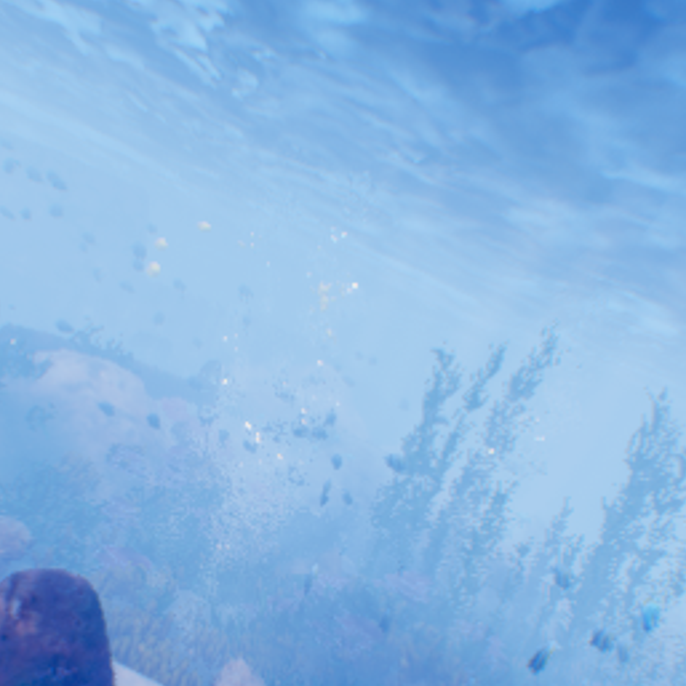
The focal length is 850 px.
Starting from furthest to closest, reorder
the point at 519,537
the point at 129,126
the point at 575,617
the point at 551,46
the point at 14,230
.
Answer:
the point at 519,537
the point at 14,230
the point at 129,126
the point at 575,617
the point at 551,46

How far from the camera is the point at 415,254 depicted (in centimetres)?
4690

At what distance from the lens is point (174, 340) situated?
50.2 m

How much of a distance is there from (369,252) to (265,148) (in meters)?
18.1

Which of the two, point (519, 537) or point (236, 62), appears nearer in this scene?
point (236, 62)

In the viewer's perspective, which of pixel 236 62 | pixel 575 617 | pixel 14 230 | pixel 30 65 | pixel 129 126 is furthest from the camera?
pixel 14 230

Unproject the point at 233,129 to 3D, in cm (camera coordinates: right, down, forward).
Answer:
(-439, -772, 3455)

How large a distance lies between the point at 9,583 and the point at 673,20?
41.7 ft

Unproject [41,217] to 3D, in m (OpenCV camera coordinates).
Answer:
(-17.46, -6.82, 49.69)

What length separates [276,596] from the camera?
62.0 feet

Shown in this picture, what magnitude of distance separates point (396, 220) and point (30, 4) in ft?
56.2

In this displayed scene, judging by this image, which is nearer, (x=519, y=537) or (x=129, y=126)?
(x=129, y=126)

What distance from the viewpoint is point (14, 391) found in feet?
76.5

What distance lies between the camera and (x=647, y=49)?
15764 millimetres

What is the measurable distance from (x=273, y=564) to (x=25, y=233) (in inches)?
1280

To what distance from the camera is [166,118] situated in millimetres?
37785

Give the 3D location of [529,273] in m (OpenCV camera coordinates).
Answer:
(7.74, -2.51, 39.12)

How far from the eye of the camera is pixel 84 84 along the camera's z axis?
123ft

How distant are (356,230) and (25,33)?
1946 centimetres

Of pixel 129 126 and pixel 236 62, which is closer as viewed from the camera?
pixel 236 62

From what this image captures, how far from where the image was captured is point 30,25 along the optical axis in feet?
102

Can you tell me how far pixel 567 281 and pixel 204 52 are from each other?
18.4 m

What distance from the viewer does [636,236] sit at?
26.8m
